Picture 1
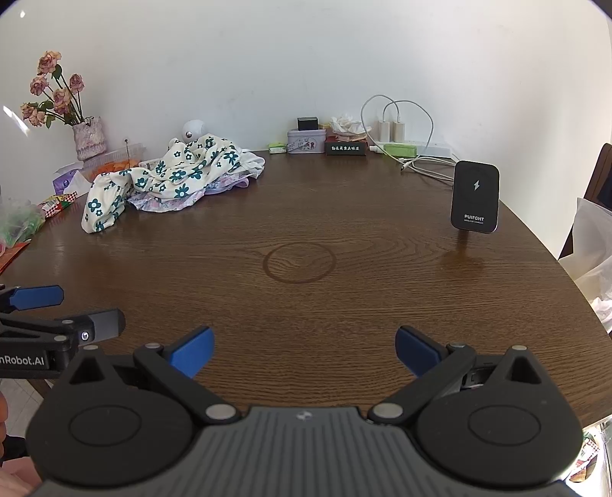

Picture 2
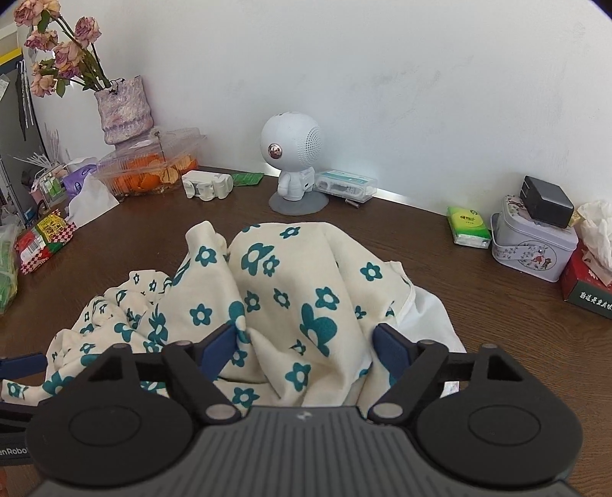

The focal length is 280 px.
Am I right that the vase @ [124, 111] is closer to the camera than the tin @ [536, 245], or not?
No
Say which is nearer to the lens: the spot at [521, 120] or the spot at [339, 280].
spot at [339, 280]
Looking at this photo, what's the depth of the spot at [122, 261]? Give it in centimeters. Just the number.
34.3
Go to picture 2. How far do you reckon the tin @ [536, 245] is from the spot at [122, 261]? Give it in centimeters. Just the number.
53.0
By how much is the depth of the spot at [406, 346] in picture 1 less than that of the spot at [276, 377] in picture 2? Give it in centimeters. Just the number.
2.5
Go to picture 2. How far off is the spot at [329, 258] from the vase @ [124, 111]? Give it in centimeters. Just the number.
65.3
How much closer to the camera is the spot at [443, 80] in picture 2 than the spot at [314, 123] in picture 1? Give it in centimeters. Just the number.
45.0
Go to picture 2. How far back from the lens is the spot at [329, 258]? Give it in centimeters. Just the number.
17.0
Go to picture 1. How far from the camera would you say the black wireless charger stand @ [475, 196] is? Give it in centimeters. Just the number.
30.4
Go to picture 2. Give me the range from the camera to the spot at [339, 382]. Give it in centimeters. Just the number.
11.8
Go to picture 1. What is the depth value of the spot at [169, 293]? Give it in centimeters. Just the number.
27.4
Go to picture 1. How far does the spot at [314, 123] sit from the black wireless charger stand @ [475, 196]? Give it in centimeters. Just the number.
54.2
